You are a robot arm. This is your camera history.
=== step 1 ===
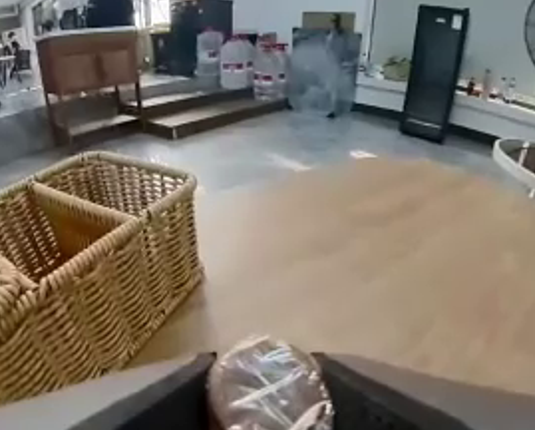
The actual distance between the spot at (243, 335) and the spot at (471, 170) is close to 7.4ft.
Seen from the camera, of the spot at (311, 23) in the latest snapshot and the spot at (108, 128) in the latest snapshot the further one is the spot at (311, 23) in the latest snapshot.
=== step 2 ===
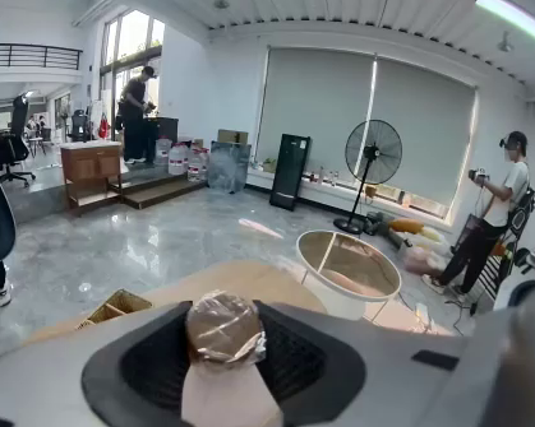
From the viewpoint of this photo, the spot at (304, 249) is 4.0ft away.
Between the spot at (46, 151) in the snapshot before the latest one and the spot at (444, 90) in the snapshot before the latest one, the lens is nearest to the spot at (46, 151) in the snapshot before the latest one.
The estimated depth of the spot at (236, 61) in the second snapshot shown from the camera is 9.8ft.
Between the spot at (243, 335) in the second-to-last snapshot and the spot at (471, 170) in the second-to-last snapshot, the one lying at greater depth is the spot at (471, 170) in the second-to-last snapshot.
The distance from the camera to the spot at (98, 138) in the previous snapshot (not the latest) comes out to 6.4ft.
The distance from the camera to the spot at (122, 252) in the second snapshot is 4.2ft.
